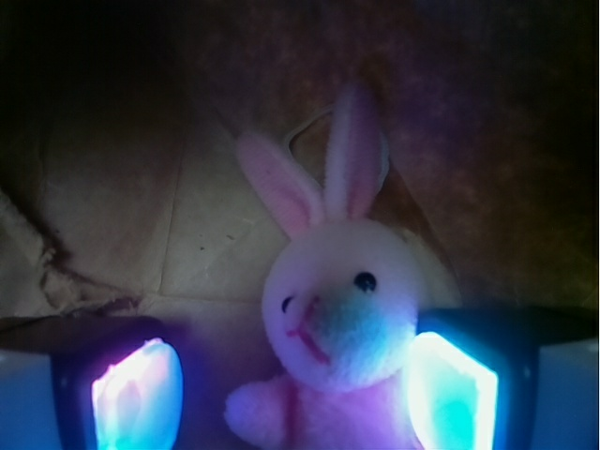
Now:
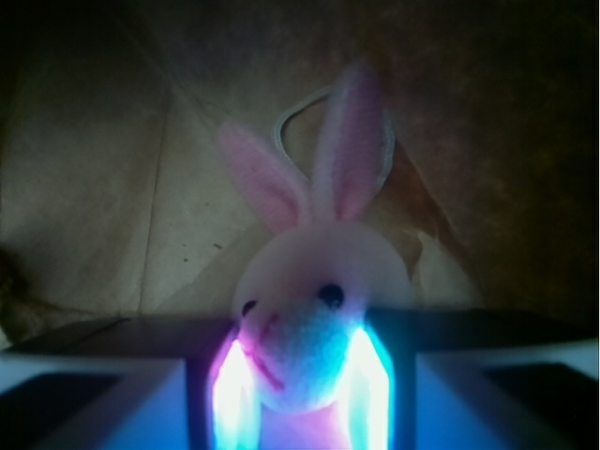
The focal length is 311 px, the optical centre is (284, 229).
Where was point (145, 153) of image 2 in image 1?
[171, 155]
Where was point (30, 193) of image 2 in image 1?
[72, 181]
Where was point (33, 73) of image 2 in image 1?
[78, 81]
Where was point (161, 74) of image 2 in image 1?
[186, 91]
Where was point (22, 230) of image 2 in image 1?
[64, 211]
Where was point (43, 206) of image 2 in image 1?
[83, 193]
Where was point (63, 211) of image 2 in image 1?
[100, 198]
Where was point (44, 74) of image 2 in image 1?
[87, 83]
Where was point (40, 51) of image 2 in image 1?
[84, 63]
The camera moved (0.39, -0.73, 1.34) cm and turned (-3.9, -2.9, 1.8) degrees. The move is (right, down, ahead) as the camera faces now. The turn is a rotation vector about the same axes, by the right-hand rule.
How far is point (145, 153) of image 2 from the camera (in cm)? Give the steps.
Same point in image 1: (171, 155)
Lens distortion: small
Without the rotation = (171, 155) rotated by (3.9, 2.9, -1.8) degrees = (184, 137)
Disparity in x = 184 - 145 = 39 px
Pixels from centre = 184 - 284 = -100 px
Depth = (focal length * move right - pixels from centre * move ahead) / disparity = (311 * 0.39 - (-100) * 1.34) / 39 = (121.29 - (-134)) / 39 = 255.29 / 39 = 6.5 cm
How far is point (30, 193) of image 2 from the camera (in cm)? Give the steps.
Same point in image 1: (72, 181)
Lens distortion: too large to triangulate
Estimated depth ≈ 5.6 cm
